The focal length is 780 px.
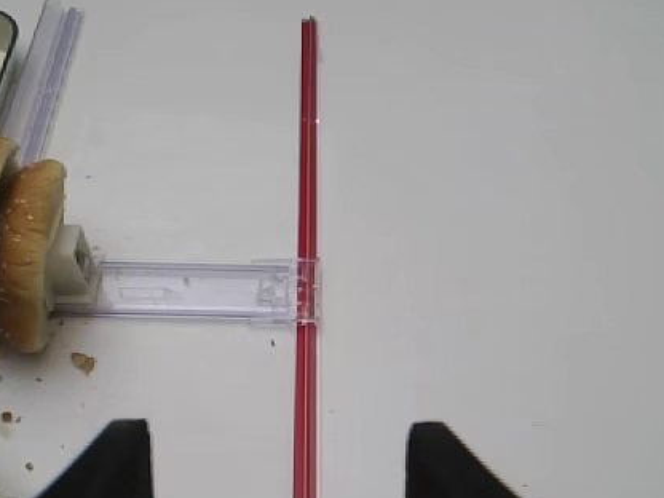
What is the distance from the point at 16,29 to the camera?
49.1cm

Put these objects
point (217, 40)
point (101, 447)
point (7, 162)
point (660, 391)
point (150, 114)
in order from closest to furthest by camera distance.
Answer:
point (101, 447) < point (7, 162) < point (660, 391) < point (150, 114) < point (217, 40)

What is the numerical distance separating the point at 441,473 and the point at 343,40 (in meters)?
0.468

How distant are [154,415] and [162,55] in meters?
0.262

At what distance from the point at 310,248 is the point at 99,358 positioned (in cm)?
12.5

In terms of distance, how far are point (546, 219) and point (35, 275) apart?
275mm

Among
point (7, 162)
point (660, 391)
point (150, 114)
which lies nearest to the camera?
point (7, 162)

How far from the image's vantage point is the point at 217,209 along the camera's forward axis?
1.437 ft

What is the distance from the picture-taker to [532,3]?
1.871 feet

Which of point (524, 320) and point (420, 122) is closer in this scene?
point (524, 320)

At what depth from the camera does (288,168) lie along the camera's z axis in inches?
18.10

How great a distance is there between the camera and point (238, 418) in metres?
0.361

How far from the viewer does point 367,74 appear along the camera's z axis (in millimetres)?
515

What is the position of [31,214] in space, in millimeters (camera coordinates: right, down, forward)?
(-130, -15, 329)

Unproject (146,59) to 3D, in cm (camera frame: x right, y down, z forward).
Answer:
(-12.3, -12.5, 51.4)

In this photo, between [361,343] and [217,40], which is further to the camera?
[217,40]

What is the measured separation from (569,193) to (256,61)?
0.216 metres

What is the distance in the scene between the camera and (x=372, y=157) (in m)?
0.469

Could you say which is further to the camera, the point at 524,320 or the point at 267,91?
the point at 267,91

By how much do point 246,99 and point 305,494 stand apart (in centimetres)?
25.8

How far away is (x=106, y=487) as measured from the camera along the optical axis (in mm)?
92

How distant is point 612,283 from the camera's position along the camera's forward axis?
42.1cm

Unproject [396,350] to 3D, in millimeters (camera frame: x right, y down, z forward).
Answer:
(32, 50, 388)
